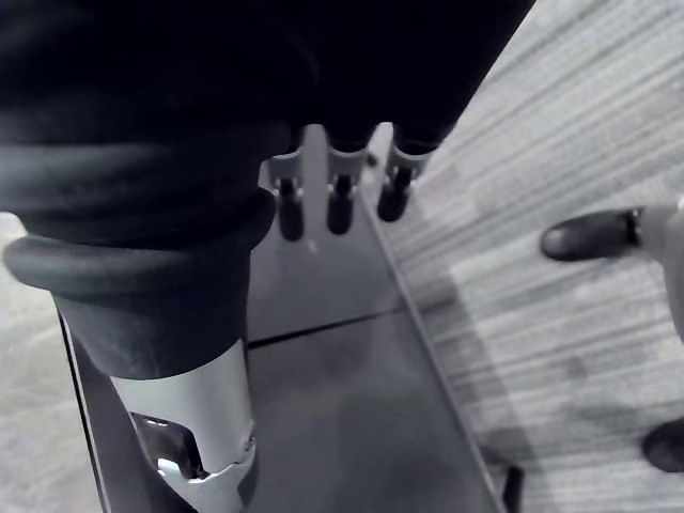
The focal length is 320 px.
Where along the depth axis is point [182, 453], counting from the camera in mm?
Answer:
Point [182, 453] has a depth from the camera of 87 millimetres.
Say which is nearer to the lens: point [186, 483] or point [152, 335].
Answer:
Between point [152, 335] and point [186, 483], the nearer to the camera turns out to be point [152, 335].
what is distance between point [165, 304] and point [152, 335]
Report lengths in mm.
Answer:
Point [165, 304] and point [152, 335] are 9 millimetres apart.
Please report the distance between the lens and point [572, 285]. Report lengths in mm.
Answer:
The range from the camera to point [572, 285] is 517 millimetres.
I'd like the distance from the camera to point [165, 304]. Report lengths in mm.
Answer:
Point [165, 304] has a depth from the camera of 60 millimetres.
